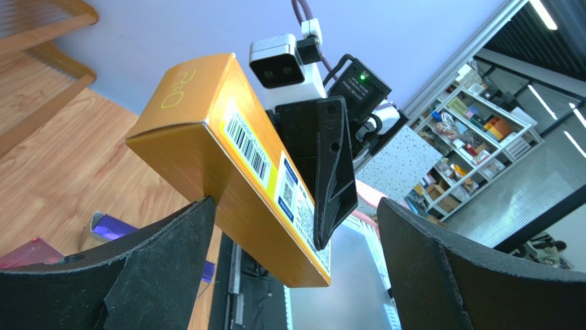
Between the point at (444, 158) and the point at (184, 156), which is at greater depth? the point at (444, 158)
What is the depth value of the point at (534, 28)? ~357 cm
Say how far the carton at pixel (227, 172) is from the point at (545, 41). ~491 cm
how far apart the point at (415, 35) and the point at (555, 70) ~447 cm
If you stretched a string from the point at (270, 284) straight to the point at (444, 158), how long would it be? ~435 cm
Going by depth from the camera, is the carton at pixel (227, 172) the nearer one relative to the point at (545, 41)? yes
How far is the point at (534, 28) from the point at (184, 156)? ~483 cm
